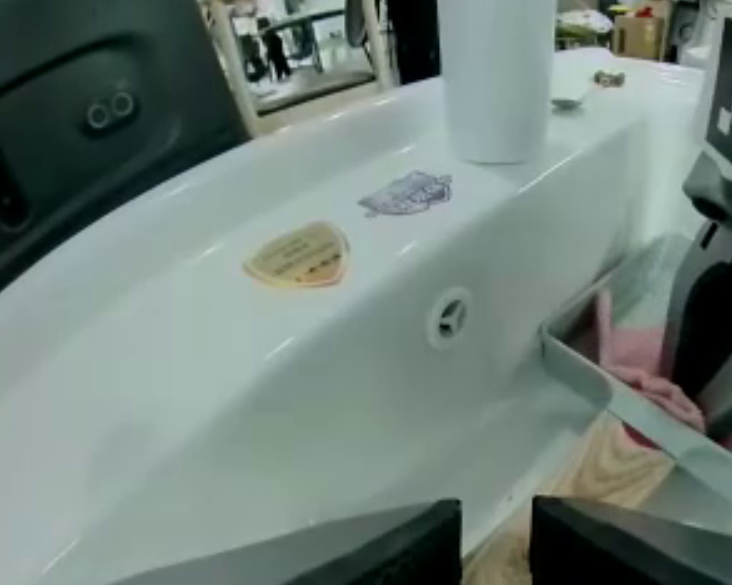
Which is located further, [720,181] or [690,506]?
[690,506]

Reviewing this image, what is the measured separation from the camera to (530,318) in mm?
187

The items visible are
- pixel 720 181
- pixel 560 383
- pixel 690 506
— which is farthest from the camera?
pixel 560 383

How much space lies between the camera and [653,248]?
25.5cm

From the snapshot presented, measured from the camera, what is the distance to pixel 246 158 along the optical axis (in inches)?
6.87

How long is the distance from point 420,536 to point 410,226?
0.11 metres

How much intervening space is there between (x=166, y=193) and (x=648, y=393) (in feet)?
0.78

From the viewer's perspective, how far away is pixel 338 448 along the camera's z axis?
5.31 inches

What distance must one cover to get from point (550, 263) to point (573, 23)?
5.063 feet

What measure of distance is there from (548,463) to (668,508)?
7.2 centimetres

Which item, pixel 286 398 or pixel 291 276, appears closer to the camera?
pixel 286 398

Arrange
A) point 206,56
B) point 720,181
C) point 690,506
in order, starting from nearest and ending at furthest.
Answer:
point 720,181, point 690,506, point 206,56

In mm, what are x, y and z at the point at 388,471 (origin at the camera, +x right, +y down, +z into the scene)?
(6, 76, 153)

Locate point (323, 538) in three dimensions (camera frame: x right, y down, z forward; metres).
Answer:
(-0.012, 0.054, 0.077)

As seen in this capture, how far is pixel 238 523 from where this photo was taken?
11.7 centimetres

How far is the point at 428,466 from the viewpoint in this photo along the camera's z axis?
169 millimetres

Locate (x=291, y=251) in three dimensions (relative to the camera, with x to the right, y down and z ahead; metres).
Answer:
(-0.029, -0.016, 0.153)

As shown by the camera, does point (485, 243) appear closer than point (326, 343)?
No

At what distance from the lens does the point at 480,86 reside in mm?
155

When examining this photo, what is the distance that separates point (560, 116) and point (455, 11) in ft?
0.37

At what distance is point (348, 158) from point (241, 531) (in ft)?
0.55

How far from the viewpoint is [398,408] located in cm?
14.7

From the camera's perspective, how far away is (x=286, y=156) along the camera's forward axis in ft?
0.59
